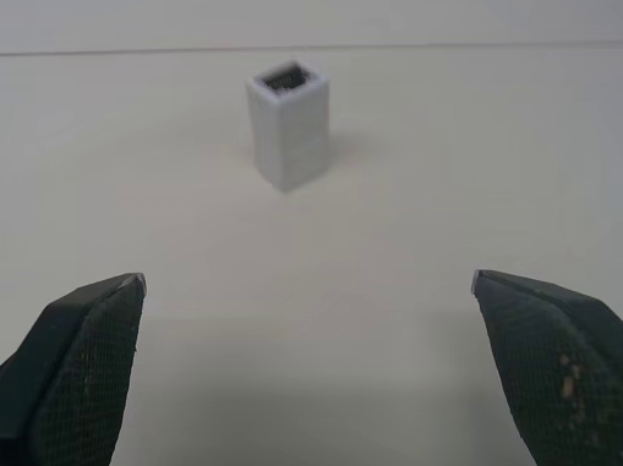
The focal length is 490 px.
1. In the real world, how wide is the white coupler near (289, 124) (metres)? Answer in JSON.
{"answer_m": 0.026}
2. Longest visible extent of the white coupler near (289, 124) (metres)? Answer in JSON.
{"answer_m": 0.041}
